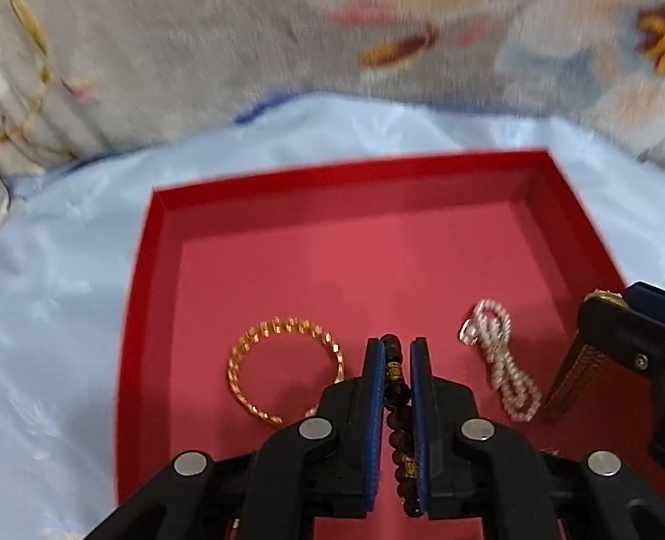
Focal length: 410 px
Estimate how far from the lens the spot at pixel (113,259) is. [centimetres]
The distance from the camera to the spot at pixel (113,259) is 25.8 cm.
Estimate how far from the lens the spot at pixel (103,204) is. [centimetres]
The distance from the camera to the spot at pixel (103,204) is 28.4 cm.
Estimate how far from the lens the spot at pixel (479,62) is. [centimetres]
The distance from the camera to the spot at pixel (479,62) is 23.3 cm.
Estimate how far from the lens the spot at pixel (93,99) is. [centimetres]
The distance from the camera to the spot at pixel (93,99) is 27.8 cm.
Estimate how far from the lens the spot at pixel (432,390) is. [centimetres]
The distance from the camera to the spot at pixel (432,390) is 8.7 cm.
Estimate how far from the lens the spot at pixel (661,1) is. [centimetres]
The distance from the camera to the spot at pixel (661,1) is 14.7 cm.
